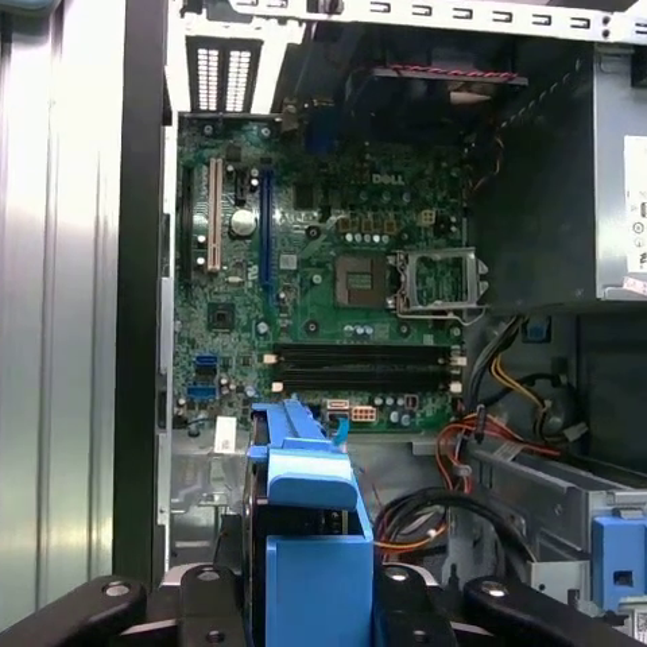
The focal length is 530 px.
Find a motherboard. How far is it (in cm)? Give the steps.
Pixel: (329, 268)
Endpoints: (322, 419), (330, 150)
Apparent span = √((330 - 322)² + (419 - 150)²) = 269 px
Physical span ≈ 21.5 cm
Depth = focal length × physical span / apparent span = 530 × 21.5 / 269 = 42.4 cm
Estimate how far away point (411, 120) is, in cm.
34.4
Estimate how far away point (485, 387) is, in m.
0.441
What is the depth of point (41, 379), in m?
0.418
